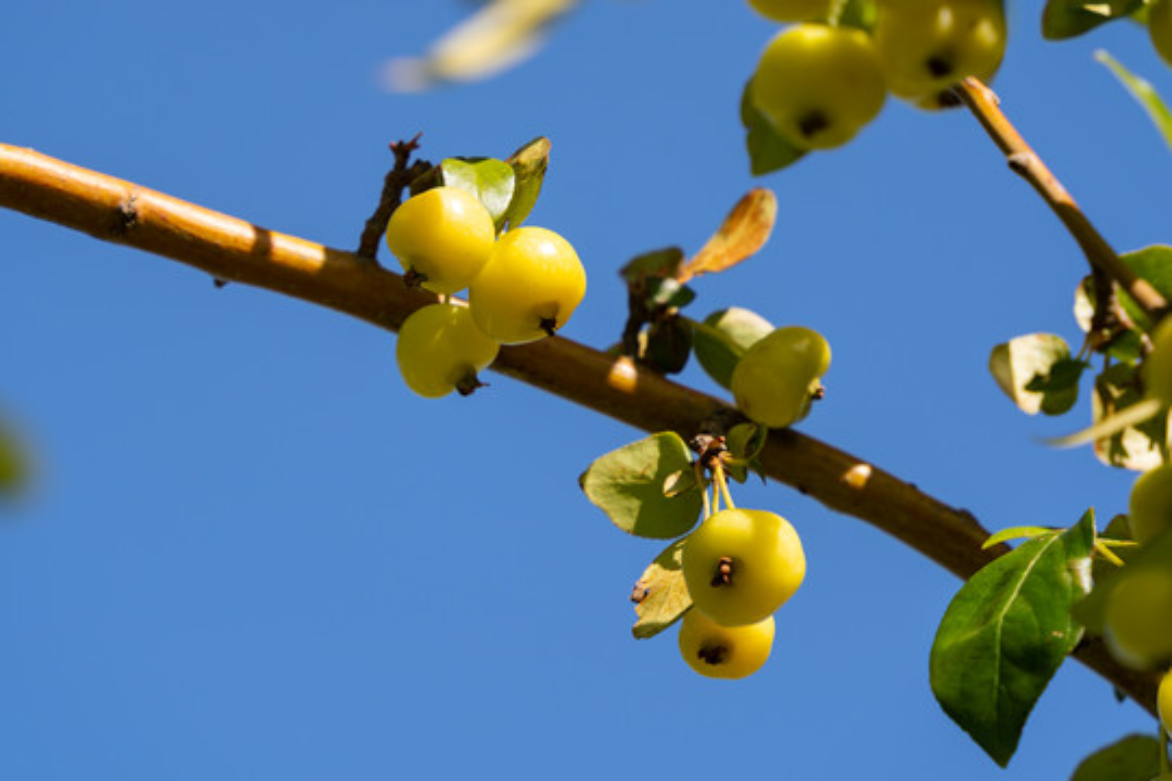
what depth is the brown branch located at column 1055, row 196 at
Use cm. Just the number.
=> 29.5
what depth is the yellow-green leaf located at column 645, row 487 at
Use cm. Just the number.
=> 34.4
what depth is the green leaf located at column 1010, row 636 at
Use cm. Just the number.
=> 30.9
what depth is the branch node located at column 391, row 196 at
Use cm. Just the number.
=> 36.2
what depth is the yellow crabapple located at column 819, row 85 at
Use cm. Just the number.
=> 27.6
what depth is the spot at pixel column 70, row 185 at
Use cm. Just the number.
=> 34.3
